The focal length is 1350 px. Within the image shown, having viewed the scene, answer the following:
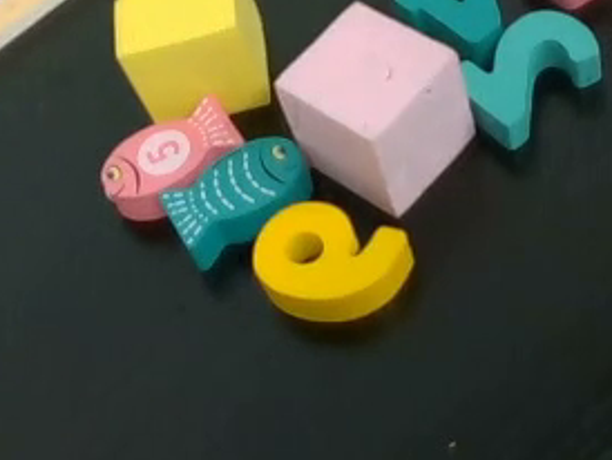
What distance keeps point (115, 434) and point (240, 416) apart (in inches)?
1.34

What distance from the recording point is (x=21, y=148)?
0.43 m

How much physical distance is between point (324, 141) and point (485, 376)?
0.251ft

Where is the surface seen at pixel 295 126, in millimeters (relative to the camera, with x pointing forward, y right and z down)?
(371, -3, -28)

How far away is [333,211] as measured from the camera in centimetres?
36.6

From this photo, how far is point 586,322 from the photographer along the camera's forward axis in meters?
0.33

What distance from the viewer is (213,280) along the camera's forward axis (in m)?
0.38

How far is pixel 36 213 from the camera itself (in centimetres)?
41.0

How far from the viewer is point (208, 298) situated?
375 mm

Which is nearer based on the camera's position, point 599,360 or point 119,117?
point 599,360

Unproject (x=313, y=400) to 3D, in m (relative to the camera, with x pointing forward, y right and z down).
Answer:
(0.347, 0.002, 0.043)

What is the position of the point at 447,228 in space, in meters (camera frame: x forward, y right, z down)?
(0.360, 0.038, 0.000)

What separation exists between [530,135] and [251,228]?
8.2cm

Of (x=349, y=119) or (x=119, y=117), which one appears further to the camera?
(x=119, y=117)

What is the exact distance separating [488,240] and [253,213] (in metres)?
0.07

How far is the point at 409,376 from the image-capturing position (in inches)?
13.41

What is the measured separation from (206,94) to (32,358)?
0.296ft

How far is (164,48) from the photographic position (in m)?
0.39

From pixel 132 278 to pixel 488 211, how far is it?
102mm

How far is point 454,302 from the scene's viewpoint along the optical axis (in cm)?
34.8
